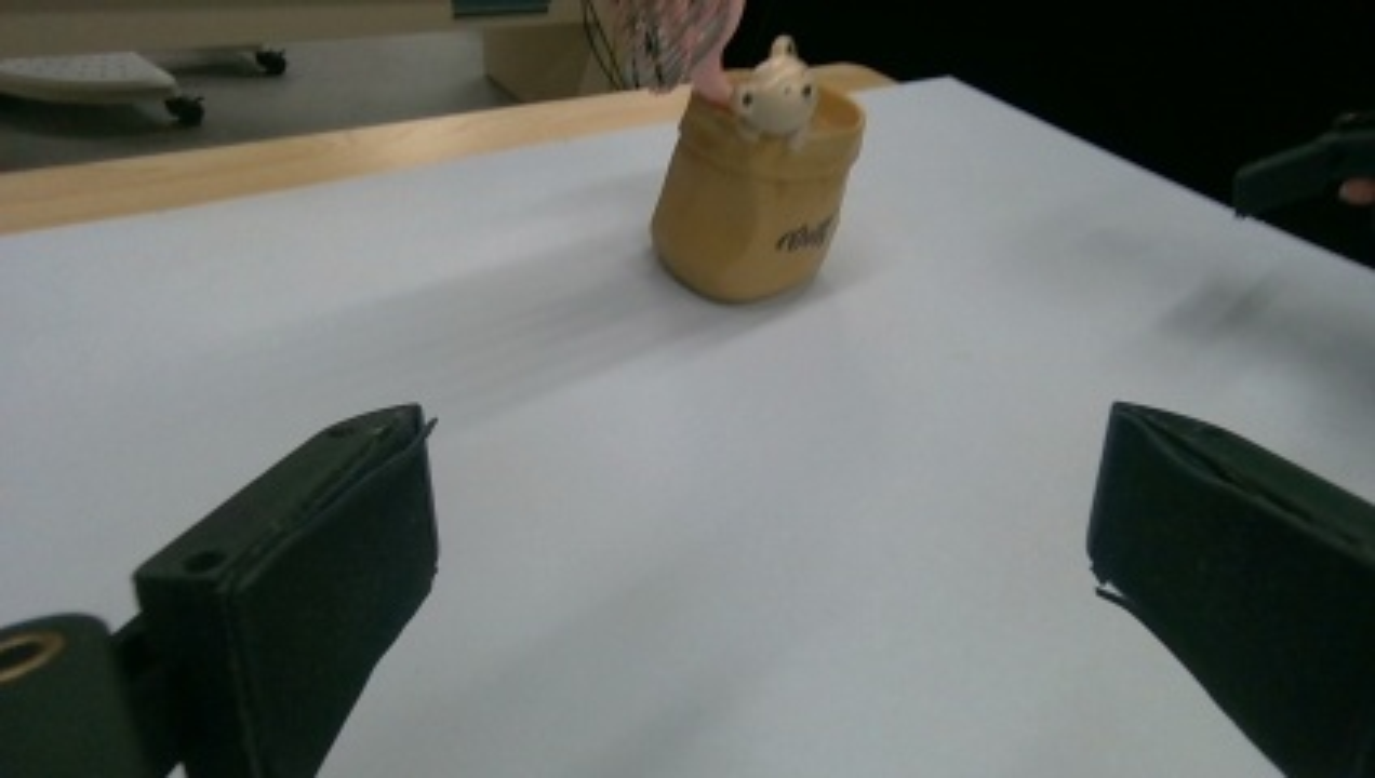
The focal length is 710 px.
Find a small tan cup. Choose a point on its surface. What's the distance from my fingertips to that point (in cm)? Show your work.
Where the fingertips would meet: pixel (748, 436), depth ~ 11.4 cm
Small tan cup: pixel (747, 212), depth ~ 28.3 cm
Forward = object depth - fingertip depth = 28.3 - 11.4 = 16.9 cm
Right of the fingertips ~ 1.4 cm
Down from the fingertips ~ -7.9 cm
Straight-line distance = sqrt(forward**2 + right**2 + down**2) = sqrt(16.9**2 + 1.4**2 + (-7.9)**2) = 18.7 cm
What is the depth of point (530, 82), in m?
1.89
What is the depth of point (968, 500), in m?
0.25
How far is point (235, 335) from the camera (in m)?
0.25
